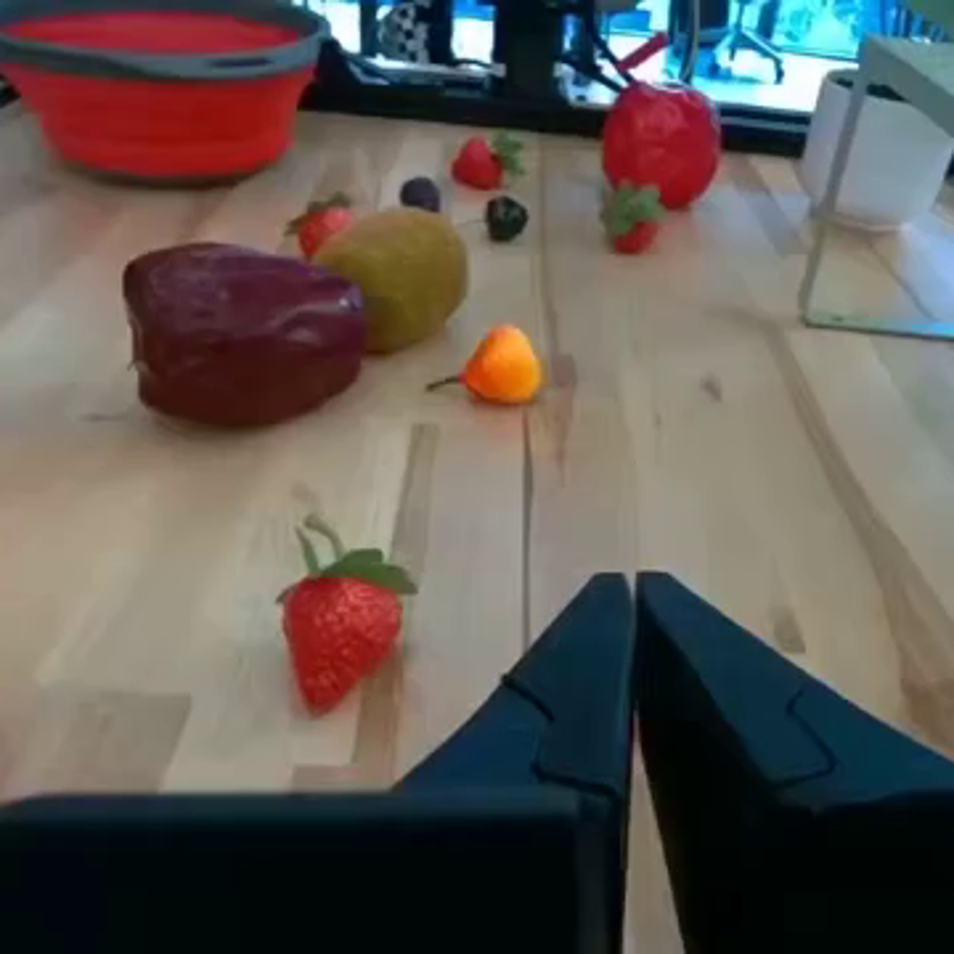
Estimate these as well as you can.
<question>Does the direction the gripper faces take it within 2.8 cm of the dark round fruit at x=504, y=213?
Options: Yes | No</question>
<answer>No</answer>
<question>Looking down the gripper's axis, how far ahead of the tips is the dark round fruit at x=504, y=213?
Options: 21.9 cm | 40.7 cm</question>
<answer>40.7 cm</answer>
